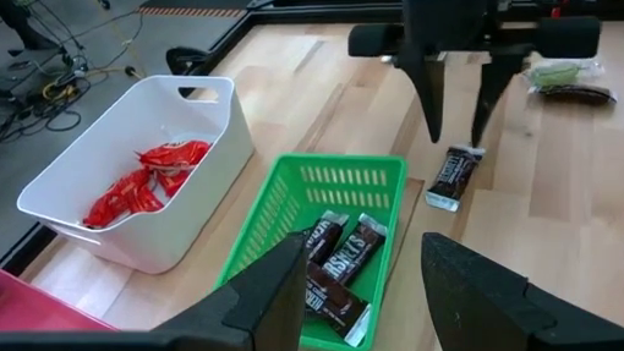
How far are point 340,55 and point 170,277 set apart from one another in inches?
13.92

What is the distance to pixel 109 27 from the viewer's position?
11.674ft

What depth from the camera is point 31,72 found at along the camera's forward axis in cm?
301.0

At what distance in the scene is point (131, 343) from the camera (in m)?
0.036

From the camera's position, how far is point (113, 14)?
3764 mm

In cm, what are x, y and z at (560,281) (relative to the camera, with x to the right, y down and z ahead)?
(17.3, 7.4, 26.4)

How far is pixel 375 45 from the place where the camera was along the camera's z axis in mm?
334

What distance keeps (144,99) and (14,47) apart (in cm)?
393.1

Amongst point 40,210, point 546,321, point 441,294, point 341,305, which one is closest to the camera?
point 546,321

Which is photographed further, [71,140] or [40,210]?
[71,140]

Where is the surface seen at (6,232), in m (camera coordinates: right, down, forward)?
(-1.488, 0.281, 1.978)

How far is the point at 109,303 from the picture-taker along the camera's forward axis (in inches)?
14.02

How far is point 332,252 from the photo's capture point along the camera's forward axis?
31.4 centimetres

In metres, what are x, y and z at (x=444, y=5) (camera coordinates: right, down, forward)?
(0.085, -0.108, 0.248)

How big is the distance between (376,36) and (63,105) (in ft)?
9.912

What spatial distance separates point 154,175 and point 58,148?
2.375m

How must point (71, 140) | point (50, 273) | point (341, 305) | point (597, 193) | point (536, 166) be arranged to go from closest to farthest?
point (341, 305), point (597, 193), point (536, 166), point (50, 273), point (71, 140)

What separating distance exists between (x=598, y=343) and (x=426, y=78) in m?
0.306

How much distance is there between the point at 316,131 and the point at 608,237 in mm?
285

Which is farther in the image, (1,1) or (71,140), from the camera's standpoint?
(1,1)

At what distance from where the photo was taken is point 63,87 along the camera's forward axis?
9.587 ft

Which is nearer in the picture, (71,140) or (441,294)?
(441,294)

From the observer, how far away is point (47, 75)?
3.056 m
